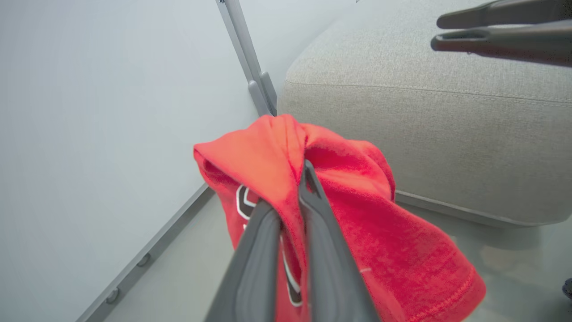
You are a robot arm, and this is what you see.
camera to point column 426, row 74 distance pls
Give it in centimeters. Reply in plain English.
Roughly 32.8 centimetres from the viewpoint.
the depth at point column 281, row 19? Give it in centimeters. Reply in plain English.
About 77.5 centimetres from the camera.
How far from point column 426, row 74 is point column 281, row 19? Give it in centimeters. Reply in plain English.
About 61.9 centimetres apart.
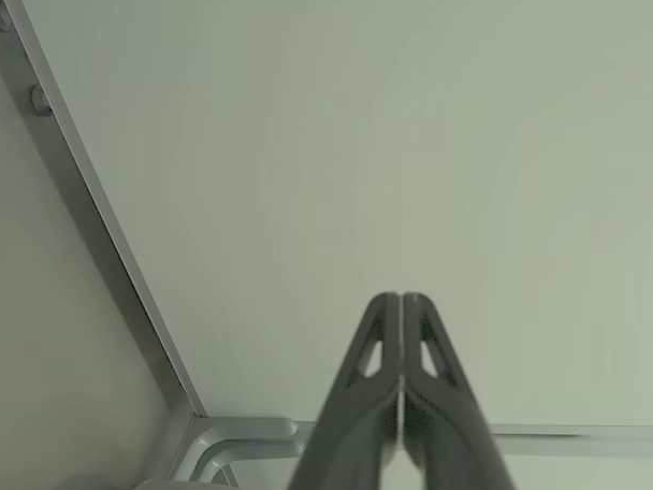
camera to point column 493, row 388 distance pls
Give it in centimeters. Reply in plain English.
Roughly 75.0 centimetres from the viewpoint.
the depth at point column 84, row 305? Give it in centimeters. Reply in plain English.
About 75.5 centimetres from the camera.
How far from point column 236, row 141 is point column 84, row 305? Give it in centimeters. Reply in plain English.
About 33.9 centimetres apart.
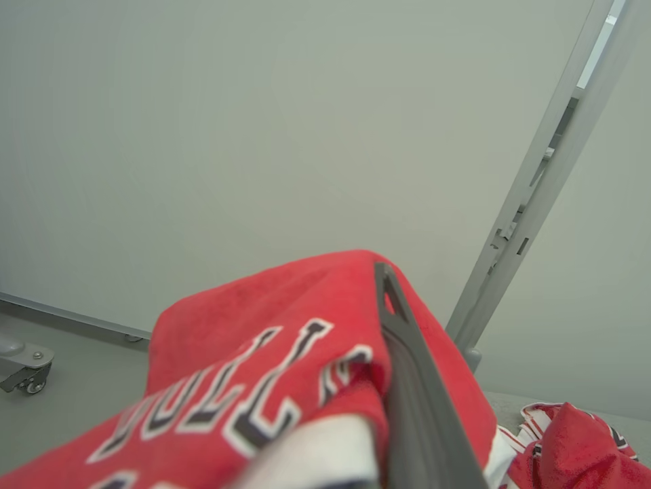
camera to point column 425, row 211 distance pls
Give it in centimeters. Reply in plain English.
Roughly 57.7 centimetres from the viewpoint.
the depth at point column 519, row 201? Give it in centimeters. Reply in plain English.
About 55.6 centimetres from the camera.
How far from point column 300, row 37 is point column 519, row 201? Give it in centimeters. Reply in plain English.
About 45.0 centimetres apart.
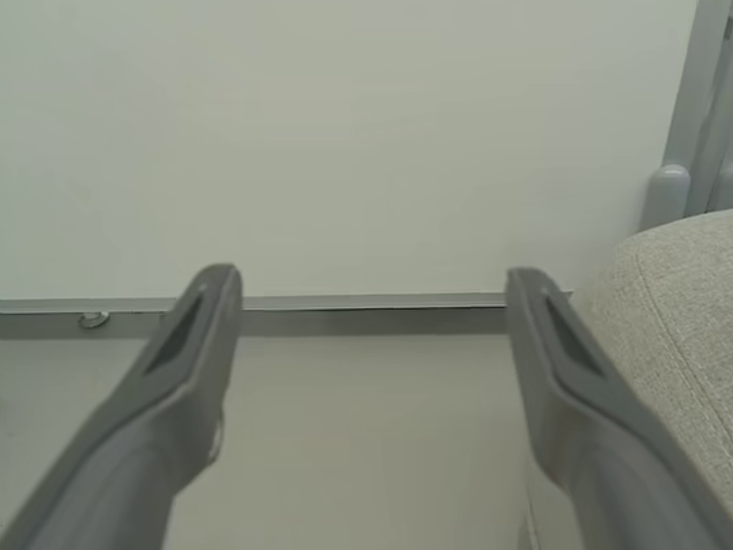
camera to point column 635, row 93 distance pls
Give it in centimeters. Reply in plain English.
Roughly 61.7 centimetres from the viewpoint.
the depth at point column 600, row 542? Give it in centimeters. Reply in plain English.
About 7.5 centimetres from the camera.
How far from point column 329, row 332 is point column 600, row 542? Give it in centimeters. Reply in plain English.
About 76.4 centimetres apart.
